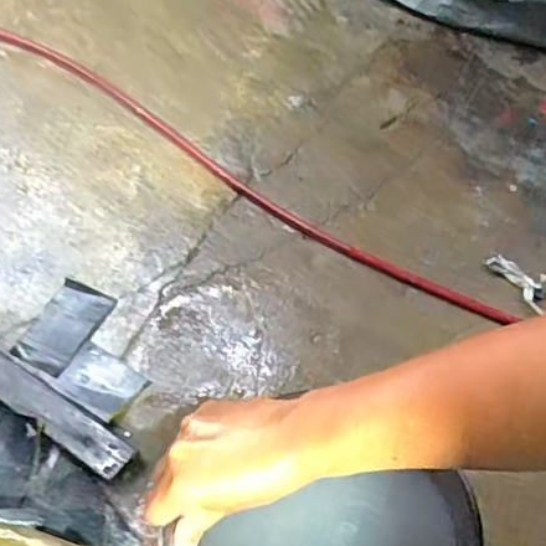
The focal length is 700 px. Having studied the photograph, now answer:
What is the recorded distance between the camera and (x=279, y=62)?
1.114 meters

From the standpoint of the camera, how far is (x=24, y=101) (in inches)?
43.29

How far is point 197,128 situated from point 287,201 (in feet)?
0.599

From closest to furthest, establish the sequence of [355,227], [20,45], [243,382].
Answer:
[243,382], [355,227], [20,45]

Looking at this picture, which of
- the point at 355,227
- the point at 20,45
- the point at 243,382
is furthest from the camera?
the point at 20,45

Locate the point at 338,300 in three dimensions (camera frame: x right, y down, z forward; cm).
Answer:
(8.2, 3.5, 86.7)

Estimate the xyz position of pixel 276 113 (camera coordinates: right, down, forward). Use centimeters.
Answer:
(0.9, -22.5, 104.7)

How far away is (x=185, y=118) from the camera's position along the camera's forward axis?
3.488ft

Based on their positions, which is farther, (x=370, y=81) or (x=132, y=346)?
(x=370, y=81)

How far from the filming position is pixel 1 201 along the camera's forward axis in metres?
0.993

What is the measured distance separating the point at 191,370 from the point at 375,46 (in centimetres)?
60.4

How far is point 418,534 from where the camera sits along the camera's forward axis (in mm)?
567

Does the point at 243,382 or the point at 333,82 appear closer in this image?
the point at 243,382

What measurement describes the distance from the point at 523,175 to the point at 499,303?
213 mm

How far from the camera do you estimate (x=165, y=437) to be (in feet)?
2.567

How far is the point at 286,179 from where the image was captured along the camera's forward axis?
0.984 meters

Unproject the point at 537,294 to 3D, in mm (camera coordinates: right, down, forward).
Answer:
(330, 26, 844)

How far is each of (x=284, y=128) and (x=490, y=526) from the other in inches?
23.89

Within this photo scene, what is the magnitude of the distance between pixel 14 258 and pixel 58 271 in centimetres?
6.4

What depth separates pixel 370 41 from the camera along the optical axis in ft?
3.713

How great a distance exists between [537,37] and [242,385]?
28.02 inches

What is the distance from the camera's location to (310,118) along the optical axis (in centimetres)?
102.5

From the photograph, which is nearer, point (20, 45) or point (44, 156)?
point (44, 156)
